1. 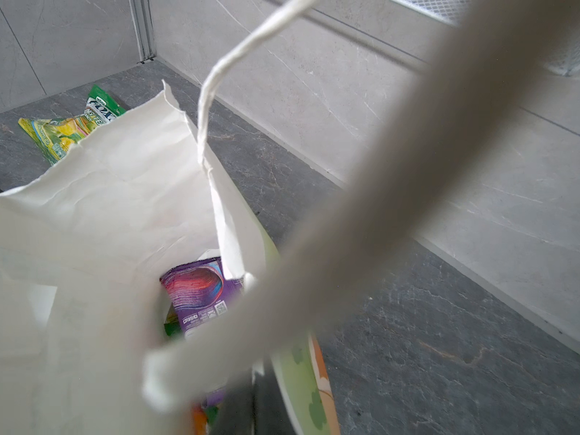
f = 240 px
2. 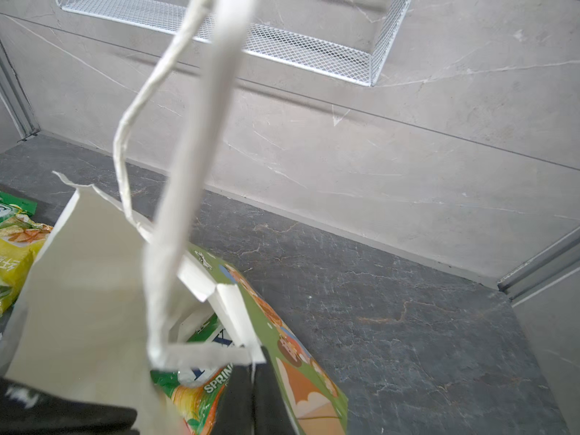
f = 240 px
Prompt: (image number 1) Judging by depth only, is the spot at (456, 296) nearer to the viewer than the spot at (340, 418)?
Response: No.

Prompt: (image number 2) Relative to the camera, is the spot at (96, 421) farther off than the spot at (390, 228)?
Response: No.

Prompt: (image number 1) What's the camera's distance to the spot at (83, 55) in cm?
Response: 53.0

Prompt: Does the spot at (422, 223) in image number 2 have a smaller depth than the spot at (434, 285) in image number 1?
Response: No.

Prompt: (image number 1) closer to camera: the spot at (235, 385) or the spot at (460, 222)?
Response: spot at (235, 385)

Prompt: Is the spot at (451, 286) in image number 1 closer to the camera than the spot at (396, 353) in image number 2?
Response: No.

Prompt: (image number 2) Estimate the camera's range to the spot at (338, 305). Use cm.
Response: 42.3

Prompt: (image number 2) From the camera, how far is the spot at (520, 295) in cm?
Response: 55.8

